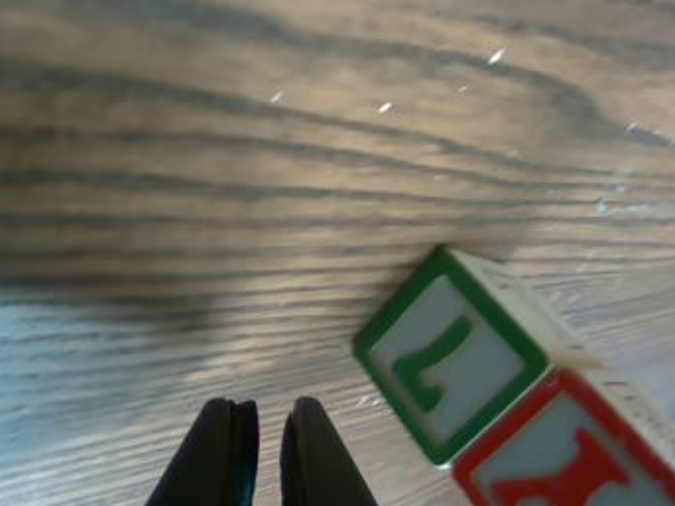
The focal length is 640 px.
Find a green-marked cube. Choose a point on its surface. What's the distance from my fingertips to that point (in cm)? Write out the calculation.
Where the fingertips would meet: at (241, 433), depth: about 9.5 cm
Green-marked cube: at (467, 339), depth: about 11.5 cm
Ahead = object depth - fingertip depth = 11.5 - 9.5 = 2.0 cm
Right of the fingertips: about 4.0 cm
Down from the fingertips: about -1.0 cm
Straight-line distance = sqrt(ahead^2 + right^2 + down^2) = sqrt(2.0^2 + 4.0^2 + (-1.0)^2) = 4.6 cm
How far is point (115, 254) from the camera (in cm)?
8.3
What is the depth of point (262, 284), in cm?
10.3
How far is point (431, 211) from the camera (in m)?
0.11
